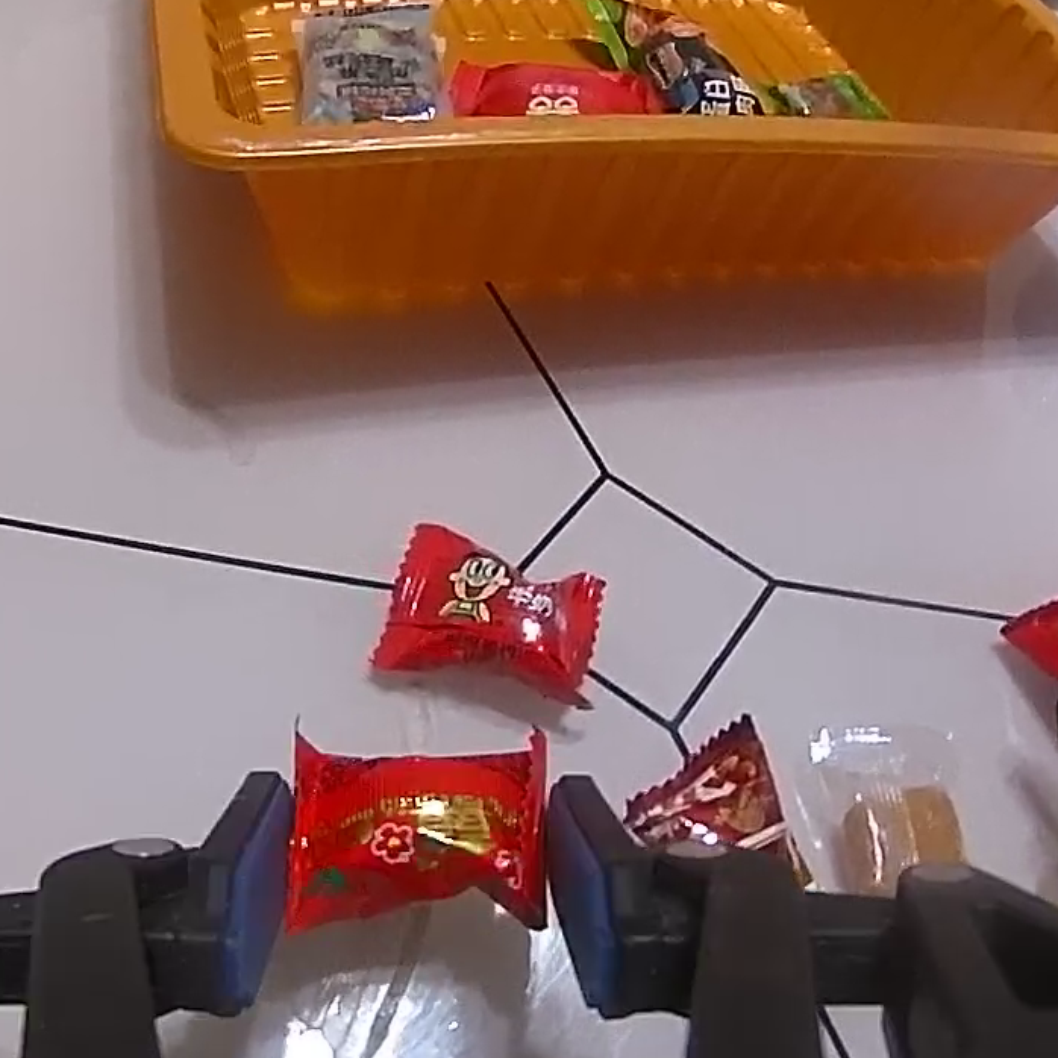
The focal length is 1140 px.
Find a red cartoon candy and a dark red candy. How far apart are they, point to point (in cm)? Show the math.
Red cartoon candy: at (485, 613), depth ≈ 21.0 cm
Dark red candy: at (720, 802), depth ≈ 19.2 cm
Difference in the image plane ≈ 5.3 cm
Depth difference = 21.0 - 19.2 = 1.8 cm
Distance = sqrt(difference in the image plane^2 + depth difference^2) = sqrt(5.3^2 + 1.8^2) = 5.6 cm
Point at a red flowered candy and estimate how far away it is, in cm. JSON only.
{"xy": [417, 835], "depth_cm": 14.9}
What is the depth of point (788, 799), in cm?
21.0
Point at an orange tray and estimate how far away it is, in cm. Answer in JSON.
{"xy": [986, 219], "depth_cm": 28.6}
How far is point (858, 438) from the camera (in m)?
0.270
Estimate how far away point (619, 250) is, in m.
0.276
